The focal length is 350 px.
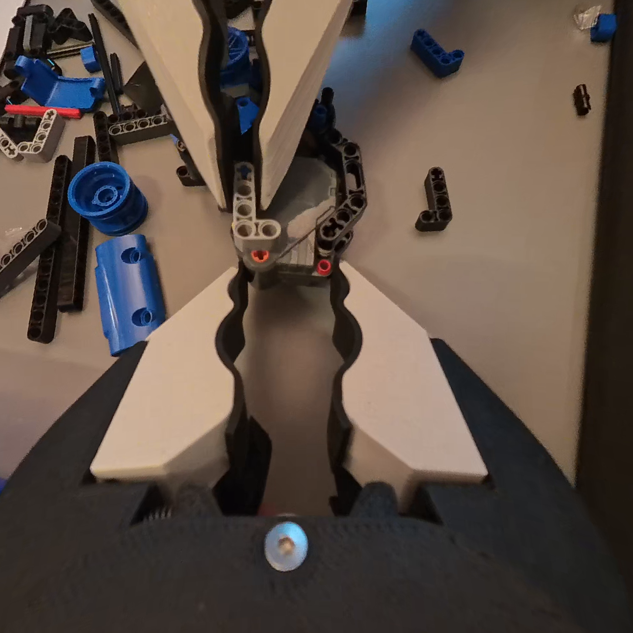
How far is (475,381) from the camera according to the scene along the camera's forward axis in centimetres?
8.4

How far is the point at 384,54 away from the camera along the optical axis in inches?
8.07

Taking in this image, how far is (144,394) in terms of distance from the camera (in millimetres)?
75

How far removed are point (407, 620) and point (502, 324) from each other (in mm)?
140

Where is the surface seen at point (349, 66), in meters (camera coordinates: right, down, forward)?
(0.018, -0.147, 0.203)

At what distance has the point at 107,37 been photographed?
0.689 ft

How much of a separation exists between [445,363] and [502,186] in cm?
13.4

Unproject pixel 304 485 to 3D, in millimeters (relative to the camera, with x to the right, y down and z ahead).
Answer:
(-6, 67, 143)

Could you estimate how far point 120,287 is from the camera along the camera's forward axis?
0.507 feet

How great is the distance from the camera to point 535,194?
0.180 m

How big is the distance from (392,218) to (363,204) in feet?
0.166

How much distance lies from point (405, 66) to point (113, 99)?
17.1 cm

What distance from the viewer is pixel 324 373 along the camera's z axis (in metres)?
0.156

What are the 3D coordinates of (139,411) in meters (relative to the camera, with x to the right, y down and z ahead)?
(-0.037, 0.020, 0.071)

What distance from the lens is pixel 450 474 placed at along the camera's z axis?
0.215ft

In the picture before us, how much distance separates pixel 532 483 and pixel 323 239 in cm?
8.9

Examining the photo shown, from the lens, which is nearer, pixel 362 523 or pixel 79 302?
pixel 362 523

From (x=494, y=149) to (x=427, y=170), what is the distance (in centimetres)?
3.7

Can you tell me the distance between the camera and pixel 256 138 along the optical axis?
0.102 meters

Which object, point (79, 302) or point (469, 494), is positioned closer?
point (469, 494)
